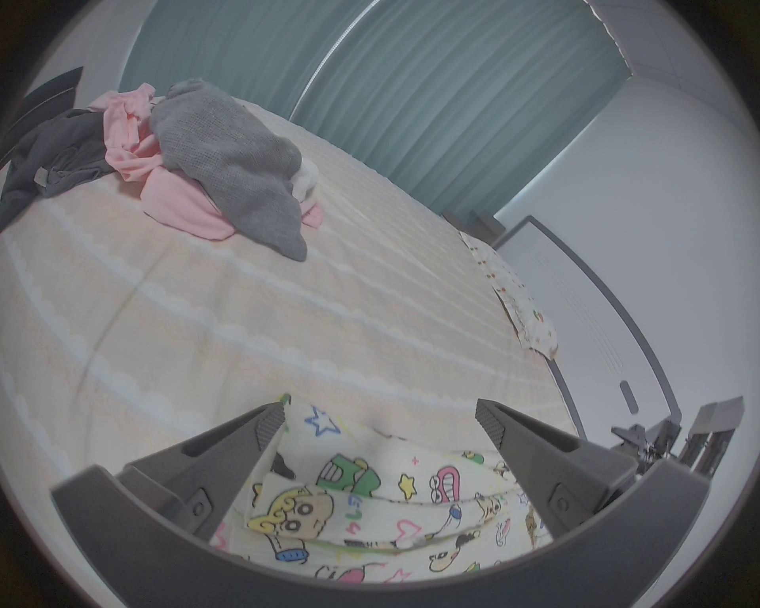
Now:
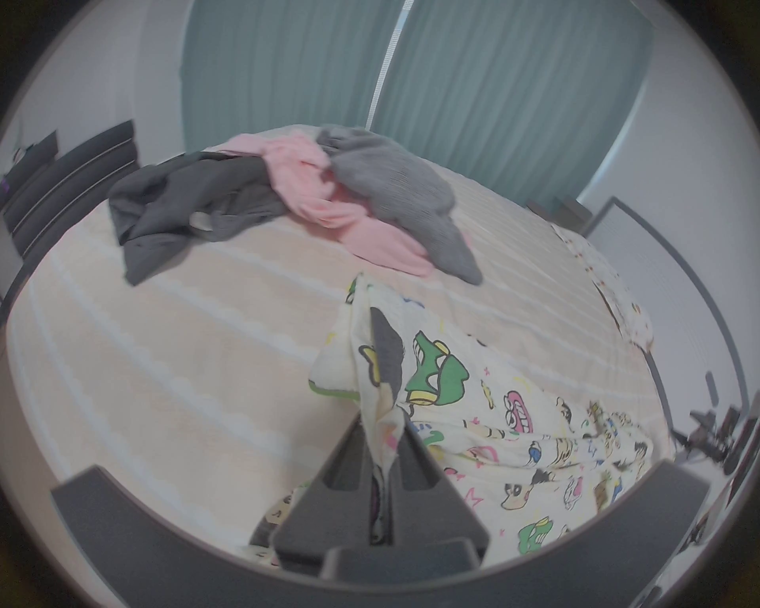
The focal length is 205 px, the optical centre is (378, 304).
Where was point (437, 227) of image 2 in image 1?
[225, 176]
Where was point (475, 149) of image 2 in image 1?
[397, 150]
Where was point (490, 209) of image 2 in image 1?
[386, 202]
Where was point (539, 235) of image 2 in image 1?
[440, 237]
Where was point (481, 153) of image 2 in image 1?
[403, 155]
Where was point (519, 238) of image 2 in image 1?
[409, 232]
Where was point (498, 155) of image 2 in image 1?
[420, 160]
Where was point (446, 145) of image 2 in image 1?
[369, 142]
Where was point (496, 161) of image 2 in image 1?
[417, 166]
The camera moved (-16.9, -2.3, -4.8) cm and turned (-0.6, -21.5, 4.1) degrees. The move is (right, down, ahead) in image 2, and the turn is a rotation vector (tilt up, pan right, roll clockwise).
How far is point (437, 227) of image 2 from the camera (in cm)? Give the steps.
Match in image 1: (225, 176)
Lens distortion: too large to triangulate
Depth ≈ 25.1 cm
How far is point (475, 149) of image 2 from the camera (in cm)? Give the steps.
Match in image 1: (397, 150)
Lens distortion: too large to triangulate
Depth ≈ 106.2 cm
